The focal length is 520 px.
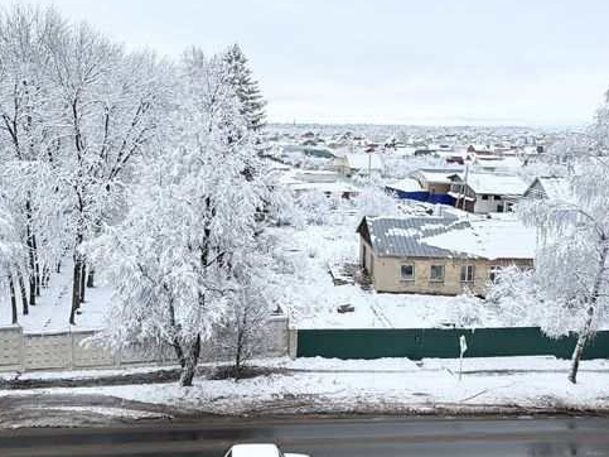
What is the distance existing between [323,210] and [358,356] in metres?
38.4

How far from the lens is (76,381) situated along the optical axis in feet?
69.7

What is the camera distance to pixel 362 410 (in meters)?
20.5

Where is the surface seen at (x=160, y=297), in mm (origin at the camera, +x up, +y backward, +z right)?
(-2404, -19033, -5277)

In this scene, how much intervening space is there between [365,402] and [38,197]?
17.2 m

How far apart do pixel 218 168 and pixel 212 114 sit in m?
1.99

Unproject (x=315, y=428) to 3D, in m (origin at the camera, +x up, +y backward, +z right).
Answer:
(-6.75, -19.00, 0.30)

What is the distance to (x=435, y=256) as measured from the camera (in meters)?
36.1

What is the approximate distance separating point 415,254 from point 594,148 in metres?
15.9

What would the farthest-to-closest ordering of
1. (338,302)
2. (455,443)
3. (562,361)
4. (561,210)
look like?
(338,302) > (562,361) > (561,210) > (455,443)

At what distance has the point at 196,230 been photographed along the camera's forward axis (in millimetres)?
18825

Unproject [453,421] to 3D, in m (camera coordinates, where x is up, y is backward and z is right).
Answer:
(-6.84, -20.33, 5.32)

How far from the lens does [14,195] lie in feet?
79.7

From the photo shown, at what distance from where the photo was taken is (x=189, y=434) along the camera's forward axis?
1809 centimetres

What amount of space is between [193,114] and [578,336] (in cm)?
2020

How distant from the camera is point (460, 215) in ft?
167

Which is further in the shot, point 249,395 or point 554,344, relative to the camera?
point 554,344

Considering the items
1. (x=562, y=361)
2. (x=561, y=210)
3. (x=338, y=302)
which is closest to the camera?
(x=561, y=210)

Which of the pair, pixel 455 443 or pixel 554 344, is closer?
pixel 455 443

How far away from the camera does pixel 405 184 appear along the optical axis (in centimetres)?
7694

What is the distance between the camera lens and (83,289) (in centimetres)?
2966

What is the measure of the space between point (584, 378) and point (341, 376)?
10.7 m
